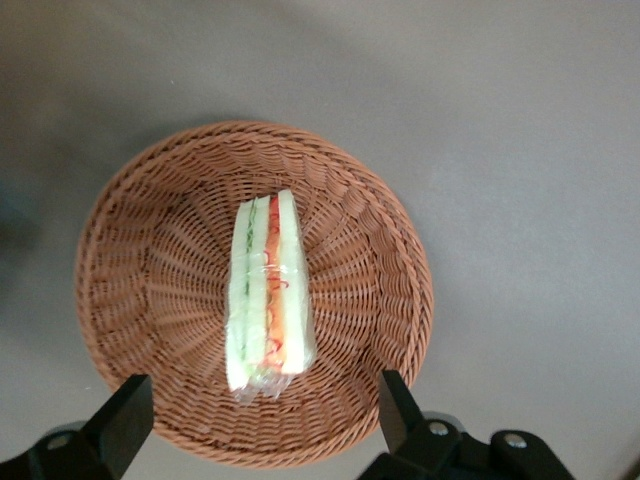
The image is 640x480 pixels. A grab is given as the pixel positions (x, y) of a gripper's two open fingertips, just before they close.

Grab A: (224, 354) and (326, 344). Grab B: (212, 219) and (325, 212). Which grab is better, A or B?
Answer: A

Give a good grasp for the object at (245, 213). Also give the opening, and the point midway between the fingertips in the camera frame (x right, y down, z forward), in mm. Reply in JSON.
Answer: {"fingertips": [[209, 343], [334, 332]], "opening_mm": 89, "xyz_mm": [-36, 65, 270]}

